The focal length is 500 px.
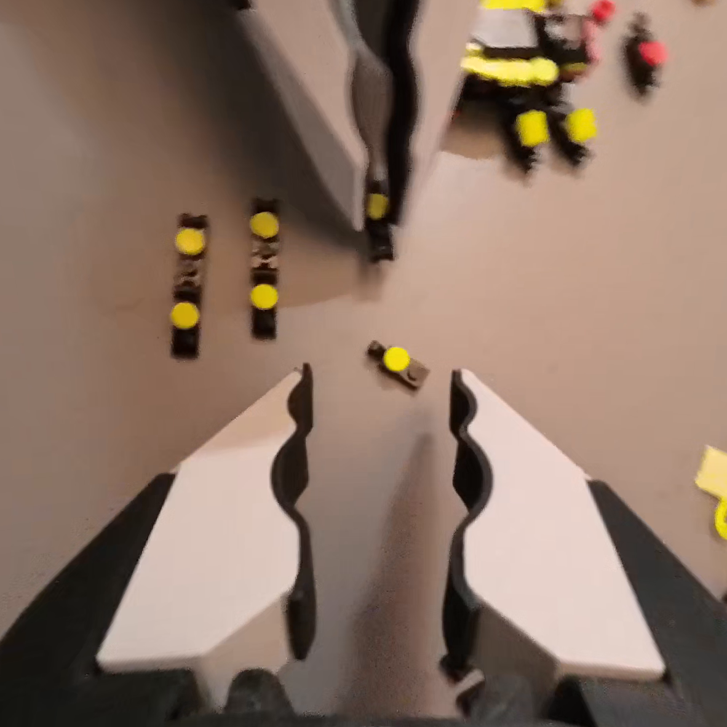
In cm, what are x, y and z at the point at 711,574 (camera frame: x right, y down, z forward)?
(12.9, 7.8, 17.0)

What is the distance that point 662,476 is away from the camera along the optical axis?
0.574 ft

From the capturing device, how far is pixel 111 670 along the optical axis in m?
0.059

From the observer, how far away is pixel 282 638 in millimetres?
67

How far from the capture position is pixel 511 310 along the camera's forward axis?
0.181 meters

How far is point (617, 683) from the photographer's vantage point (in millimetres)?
55

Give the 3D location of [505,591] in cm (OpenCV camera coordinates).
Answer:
(2.1, 3.3, 6.7)

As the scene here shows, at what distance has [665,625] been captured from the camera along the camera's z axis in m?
0.061

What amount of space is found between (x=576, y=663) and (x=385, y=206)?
5.65 inches

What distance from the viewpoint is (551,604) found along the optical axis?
0.213 feet

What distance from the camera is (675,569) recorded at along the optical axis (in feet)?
0.229

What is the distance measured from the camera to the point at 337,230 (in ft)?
0.589

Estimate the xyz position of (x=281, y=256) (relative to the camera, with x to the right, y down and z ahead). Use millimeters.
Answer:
(-27, -35, 176)

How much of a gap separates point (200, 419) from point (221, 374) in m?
0.016
